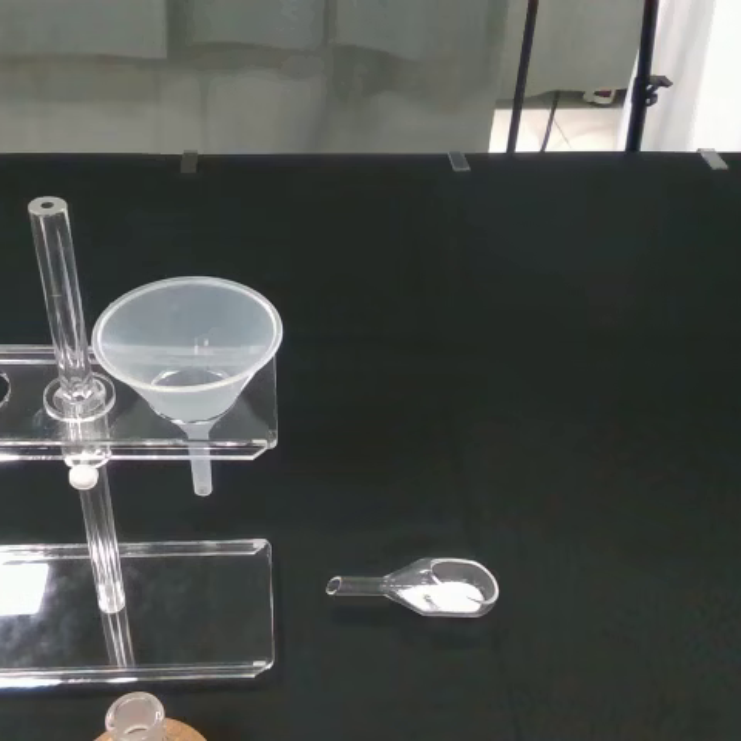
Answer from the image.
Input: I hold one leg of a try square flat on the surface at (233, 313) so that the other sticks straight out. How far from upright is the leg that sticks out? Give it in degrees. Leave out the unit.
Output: 55
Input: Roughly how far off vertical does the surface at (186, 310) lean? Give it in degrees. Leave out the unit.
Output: 34
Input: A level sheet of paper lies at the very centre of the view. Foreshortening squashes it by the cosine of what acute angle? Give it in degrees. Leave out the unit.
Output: 50
